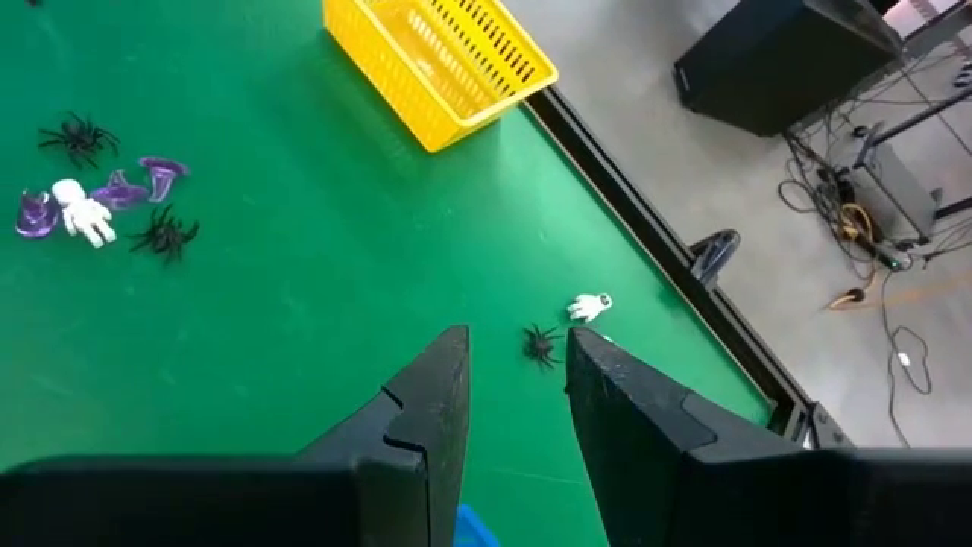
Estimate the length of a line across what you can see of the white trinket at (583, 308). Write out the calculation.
True size ≈ 3.2 cm
Opposite edges: (567, 308), (609, 308)
Size in pixels = 609 - 567 = 42 px
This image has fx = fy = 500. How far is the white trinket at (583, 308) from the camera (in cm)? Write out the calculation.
Distance from the camera = focal length × true size / size in pixels = 500 × 3.2 / 42 = 38.1 cm
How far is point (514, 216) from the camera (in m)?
0.37
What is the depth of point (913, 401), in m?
2.07
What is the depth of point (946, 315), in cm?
251.1
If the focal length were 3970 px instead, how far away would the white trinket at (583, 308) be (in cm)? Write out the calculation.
Distance from the camera = focal length × true size / size in pixels = 3970 × 3.2 / 42 = 302.5 cm
